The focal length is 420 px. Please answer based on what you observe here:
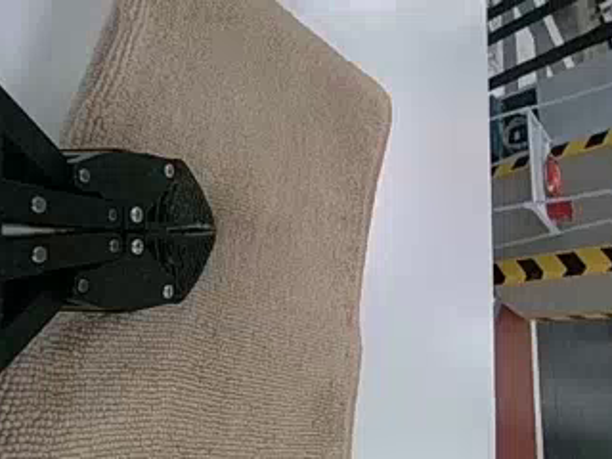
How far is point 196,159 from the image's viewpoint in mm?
227

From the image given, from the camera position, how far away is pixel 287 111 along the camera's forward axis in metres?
0.276

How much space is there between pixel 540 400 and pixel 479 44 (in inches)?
107.97

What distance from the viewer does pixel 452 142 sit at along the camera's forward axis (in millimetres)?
434

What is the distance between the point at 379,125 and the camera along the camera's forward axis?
1.078 ft

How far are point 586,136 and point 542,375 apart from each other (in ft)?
5.302

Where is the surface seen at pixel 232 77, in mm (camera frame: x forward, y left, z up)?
(252, 43, 91)

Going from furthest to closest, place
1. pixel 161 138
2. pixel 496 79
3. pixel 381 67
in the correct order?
pixel 496 79 > pixel 381 67 > pixel 161 138

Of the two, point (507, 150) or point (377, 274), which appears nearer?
point (377, 274)

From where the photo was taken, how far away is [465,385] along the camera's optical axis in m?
0.352

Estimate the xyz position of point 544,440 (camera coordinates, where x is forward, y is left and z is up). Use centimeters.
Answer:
(247.5, -150.7, -134.2)

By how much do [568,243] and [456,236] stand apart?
179.7 centimetres

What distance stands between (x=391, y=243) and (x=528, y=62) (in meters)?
1.959

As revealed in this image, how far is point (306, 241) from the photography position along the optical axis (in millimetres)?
264

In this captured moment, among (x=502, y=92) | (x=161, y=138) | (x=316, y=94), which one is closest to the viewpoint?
(x=161, y=138)

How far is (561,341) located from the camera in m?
3.055

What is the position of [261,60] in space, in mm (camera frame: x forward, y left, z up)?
(268, 28, 108)

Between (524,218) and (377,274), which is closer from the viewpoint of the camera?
(377,274)

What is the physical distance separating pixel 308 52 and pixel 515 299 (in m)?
2.331

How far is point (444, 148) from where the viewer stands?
0.420 meters

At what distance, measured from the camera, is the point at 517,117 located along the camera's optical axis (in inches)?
93.68

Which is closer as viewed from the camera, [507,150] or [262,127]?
[262,127]

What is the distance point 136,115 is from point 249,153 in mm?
64
